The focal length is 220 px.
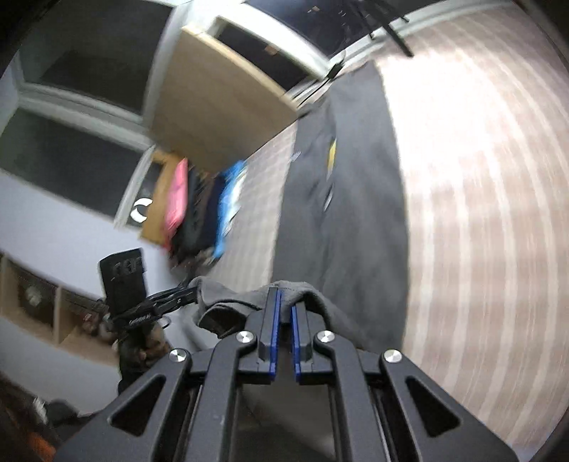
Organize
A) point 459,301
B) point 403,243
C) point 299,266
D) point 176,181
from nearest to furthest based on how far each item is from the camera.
point 459,301
point 403,243
point 299,266
point 176,181

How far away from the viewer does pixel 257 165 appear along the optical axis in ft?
1.926

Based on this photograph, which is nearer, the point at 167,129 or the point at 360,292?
the point at 360,292

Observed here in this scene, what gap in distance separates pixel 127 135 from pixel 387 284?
1103mm

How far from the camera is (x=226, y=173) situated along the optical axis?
659 mm

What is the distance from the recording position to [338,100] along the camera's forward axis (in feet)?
1.216

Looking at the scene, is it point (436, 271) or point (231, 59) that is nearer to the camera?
point (436, 271)

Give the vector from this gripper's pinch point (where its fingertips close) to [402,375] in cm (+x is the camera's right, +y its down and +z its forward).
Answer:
(3.7, 0.8, -7.7)

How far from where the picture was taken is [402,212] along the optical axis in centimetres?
21.6

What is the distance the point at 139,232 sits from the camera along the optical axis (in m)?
0.814

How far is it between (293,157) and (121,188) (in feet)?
2.735

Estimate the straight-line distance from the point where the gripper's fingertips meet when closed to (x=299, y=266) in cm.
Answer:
19.1

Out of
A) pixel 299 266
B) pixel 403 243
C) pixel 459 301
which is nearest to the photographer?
pixel 459 301

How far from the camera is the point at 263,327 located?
8.3 cm

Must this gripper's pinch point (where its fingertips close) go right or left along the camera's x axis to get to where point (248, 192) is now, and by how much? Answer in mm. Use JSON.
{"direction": "left", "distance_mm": 96}

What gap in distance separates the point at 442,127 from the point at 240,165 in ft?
1.941

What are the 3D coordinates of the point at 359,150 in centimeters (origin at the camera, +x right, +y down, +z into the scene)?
(10.9, -12.3, 28.9)

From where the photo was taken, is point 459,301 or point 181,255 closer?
point 459,301

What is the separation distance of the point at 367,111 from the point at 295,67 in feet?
1.022

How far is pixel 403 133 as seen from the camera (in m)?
0.238

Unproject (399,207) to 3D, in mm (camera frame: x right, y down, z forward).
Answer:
(129, -31, 220)

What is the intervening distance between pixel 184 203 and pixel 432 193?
0.547 m

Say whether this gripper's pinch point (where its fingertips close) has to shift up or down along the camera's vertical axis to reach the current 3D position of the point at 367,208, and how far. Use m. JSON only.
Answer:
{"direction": "up", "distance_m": 0.069}

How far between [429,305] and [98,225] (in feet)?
3.575

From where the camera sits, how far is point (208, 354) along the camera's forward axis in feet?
0.229

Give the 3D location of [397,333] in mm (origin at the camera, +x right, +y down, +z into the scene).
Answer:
(109, 96, 177)

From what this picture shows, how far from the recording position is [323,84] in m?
0.449
